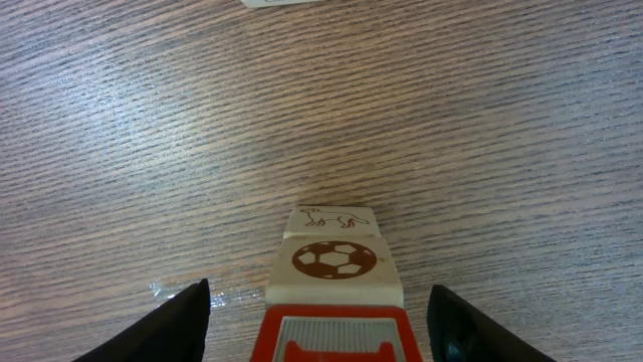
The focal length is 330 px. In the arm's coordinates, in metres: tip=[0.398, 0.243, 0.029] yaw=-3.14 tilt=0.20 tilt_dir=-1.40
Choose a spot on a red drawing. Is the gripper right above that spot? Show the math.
Red drawing: at (327, 259)
Going straight down, the gripper lands at: (322, 242)
Gap right in the picture ≈ 0.002 m
Gap up in the picture ≈ 0.016 m (measured in the arm's xy plane; from this camera angle, the point appears below the landing spot)
Picture right, in the arm's axes = (cos(yaw), sin(yaw)) = (cos(-3.14), sin(-3.14)) = (-1.000, -0.002)
Picture up, in the arm's axes = (-sin(yaw), cos(yaw)) = (0.002, -1.000)
Move = gap right * picture right + gap up * picture up = 0.002 * (-1.000, -0.002) + 0.016 * (0.002, -1.000) = (-0.002, -0.016) m
Target = tip + move = (0.398, 0.243) + (-0.002, -0.016) = (0.396, 0.227) m
Distance to move = sqrt((-0.002)^2 + (-0.016)^2) = 0.016 m
Lined up (within 0.02 m)? 0.016 < 0.02, so yes
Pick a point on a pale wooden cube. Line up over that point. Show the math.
Pale wooden cube: at (315, 220)
Going straight down, the gripper lands at: (322, 242)
Gap right in the picture ≈ -0.002 m
Gap up in the picture ≈ 0.016 m
Picture right, in the arm's axes = (cos(yaw), sin(yaw)) = (cos(-3.14), sin(-3.14)) = (-1.000, -0.002)
Picture up, in the arm's axes = (-sin(yaw), cos(yaw)) = (0.002, -1.000)
Move = gap right * picture right + gap up * picture up = -0.002 * (-1.000, -0.002) + 0.016 * (0.002, -1.000) = (0.002, -0.016) m
Target = tip + move = (0.398, 0.243) + (0.002, -0.016) = (0.400, 0.227) m
Distance to move = sqrt(0.002^2 + (-0.016)^2) = 0.016 m
Lined up already (within 0.02 m)? 0.016 < 0.02, so yes
